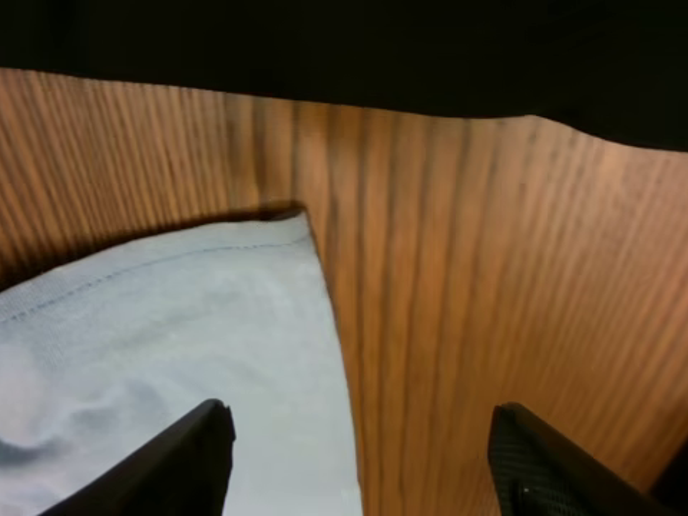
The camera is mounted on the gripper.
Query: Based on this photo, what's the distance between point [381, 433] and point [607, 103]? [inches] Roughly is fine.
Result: Around 6in
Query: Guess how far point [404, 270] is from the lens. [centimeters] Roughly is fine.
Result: Around 16cm
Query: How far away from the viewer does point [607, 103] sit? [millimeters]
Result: Around 123mm
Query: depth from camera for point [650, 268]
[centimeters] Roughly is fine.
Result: Around 16cm
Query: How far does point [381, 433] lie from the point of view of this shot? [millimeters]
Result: Around 215mm
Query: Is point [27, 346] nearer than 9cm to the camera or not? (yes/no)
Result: No
